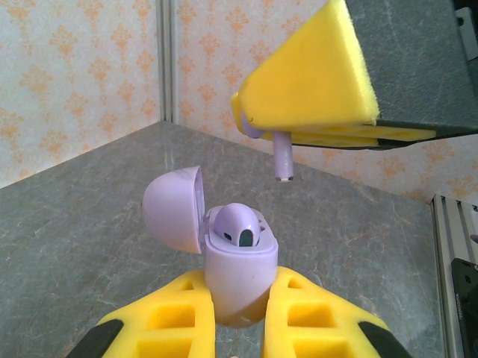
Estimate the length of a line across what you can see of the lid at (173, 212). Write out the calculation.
Real size: about 2.0 cm
Opposite edges: (170, 172), (177, 249)
Size in pixels = sqrt((177 - 170)^2 + (249 - 172)^2) = 77 px
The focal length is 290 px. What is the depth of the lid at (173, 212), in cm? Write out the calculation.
Depth = focal length * real size / size in pixels = 290 * 2.0 / 77 = 7.5 cm
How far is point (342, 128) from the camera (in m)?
0.09
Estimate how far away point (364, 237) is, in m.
0.50
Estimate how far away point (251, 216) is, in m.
0.08
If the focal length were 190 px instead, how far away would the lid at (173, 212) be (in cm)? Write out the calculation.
Depth = focal length * real size / size in pixels = 190 * 2.0 / 77 = 4.9 cm
